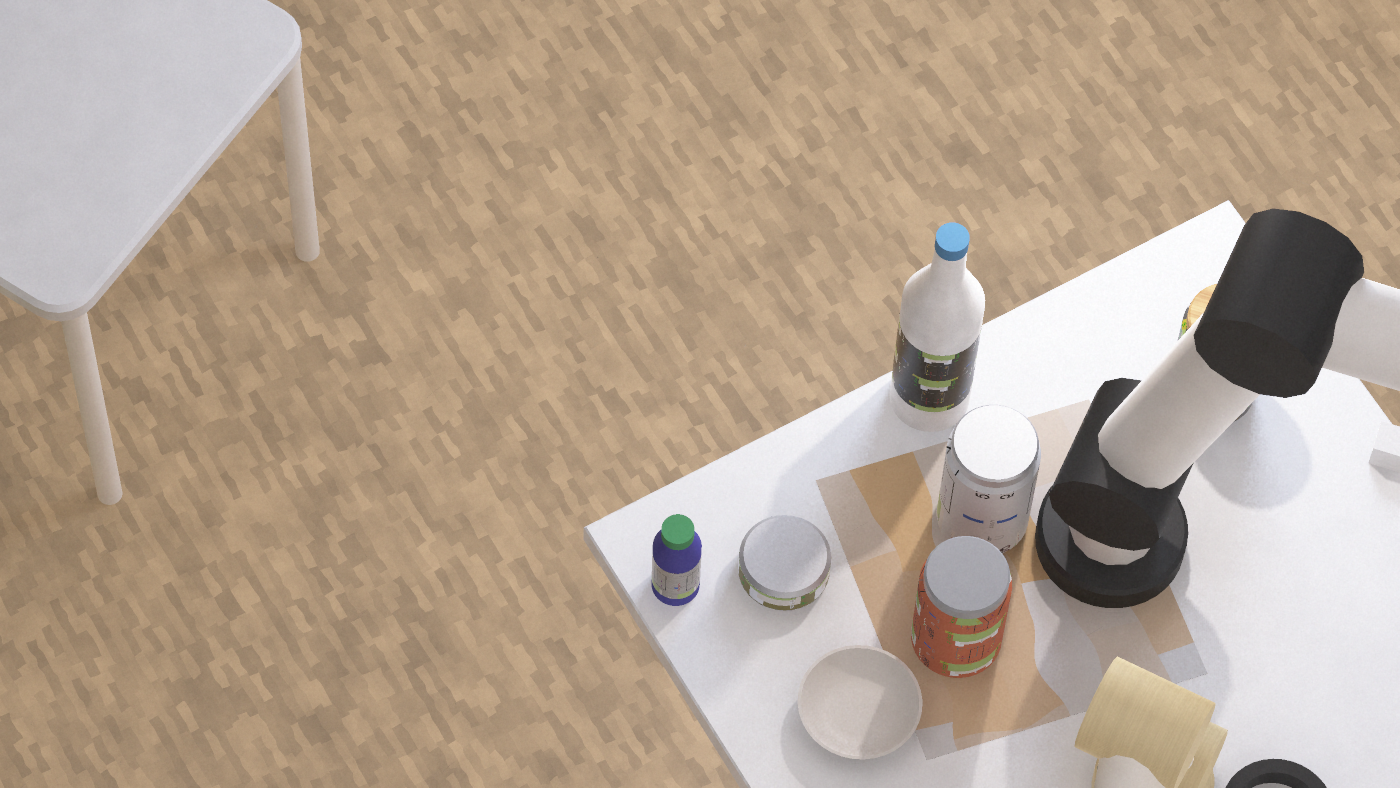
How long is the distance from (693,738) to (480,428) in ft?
1.48

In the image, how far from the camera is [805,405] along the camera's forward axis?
516.2 centimetres

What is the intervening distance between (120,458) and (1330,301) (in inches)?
72.49

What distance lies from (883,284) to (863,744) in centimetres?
122.0

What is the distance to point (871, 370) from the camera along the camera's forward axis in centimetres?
518.6

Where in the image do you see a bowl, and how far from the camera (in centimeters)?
(859, 702), 412.6 centimeters

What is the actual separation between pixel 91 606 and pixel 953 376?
4.168 ft

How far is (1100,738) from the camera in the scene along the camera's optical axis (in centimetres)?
370.2

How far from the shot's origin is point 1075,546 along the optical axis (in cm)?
417.1

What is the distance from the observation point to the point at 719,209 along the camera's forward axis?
5.28m

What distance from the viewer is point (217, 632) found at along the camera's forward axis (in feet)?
16.44

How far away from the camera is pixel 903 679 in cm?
412.4

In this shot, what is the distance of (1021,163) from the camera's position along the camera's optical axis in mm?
5321

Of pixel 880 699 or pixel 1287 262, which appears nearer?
pixel 1287 262

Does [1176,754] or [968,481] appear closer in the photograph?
[1176,754]

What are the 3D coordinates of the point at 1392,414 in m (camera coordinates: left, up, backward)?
(-0.792, -0.023, -5.175)

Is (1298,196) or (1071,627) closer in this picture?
(1071,627)

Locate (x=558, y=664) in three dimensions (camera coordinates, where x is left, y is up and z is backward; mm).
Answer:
(156, -299, -5003)
